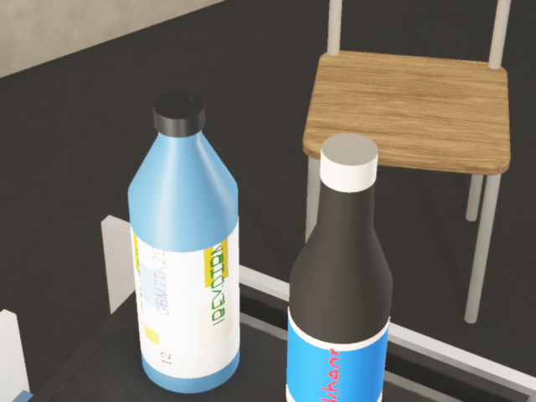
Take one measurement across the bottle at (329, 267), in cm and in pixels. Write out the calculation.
Actual size ≈ 5.5 cm
Endpoints: (293, 266), (389, 269)
Size in pixels = sqrt((389 - 293)^2 + (269 - 266)^2) = 96 px
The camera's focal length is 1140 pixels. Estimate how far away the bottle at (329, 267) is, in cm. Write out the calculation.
Depth = focal length * actual size / size in pixels = 1140 * 5.5 / 96 = 65.3 cm
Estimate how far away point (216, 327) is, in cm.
74.5
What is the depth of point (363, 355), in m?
0.662
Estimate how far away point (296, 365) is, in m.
0.683
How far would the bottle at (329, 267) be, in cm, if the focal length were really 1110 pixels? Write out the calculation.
Depth = focal length * actual size / size in pixels = 1110 * 5.5 / 96 = 63.6 cm
